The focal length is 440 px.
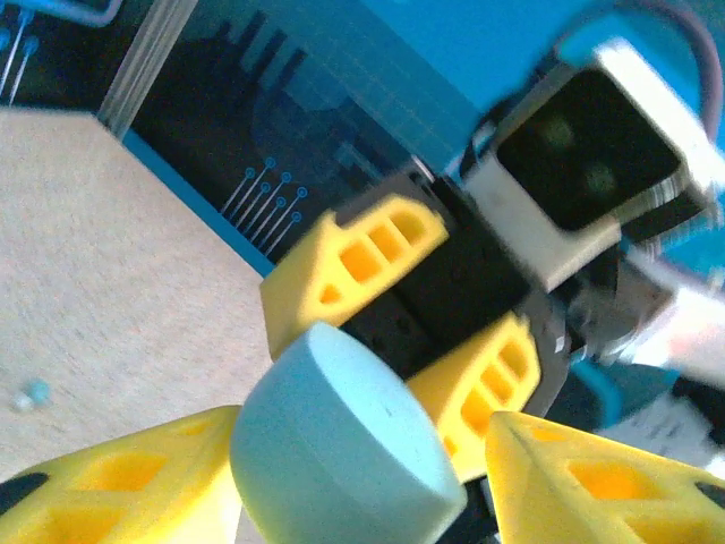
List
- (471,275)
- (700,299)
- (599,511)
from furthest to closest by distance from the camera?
(700,299) > (471,275) > (599,511)

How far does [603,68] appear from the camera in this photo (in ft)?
0.375

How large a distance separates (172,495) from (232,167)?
2.474 ft

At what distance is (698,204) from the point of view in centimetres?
11.7

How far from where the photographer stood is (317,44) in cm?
66.4

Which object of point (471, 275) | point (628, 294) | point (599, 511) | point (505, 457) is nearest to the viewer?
point (599, 511)

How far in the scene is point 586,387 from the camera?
0.698 meters

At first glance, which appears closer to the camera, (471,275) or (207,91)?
(471,275)

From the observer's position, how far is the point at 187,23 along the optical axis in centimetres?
70.7

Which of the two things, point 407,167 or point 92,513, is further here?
point 407,167

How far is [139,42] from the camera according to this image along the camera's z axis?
70.3cm

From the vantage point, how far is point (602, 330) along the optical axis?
237 millimetres

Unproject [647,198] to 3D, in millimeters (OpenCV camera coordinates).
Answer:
(80, -20, 123)

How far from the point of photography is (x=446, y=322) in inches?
6.62

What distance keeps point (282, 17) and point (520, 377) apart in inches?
27.62

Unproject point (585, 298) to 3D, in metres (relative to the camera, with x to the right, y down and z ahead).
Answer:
(0.115, 0.014, 0.227)

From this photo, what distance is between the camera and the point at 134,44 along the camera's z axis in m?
0.702

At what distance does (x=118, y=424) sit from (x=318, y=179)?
46.1cm

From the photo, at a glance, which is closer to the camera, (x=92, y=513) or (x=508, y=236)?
(x=92, y=513)

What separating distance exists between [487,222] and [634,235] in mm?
46

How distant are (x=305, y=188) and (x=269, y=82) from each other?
17.6 cm

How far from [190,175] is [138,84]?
0.552ft

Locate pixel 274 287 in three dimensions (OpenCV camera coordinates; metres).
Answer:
(-0.024, 0.004, 0.121)
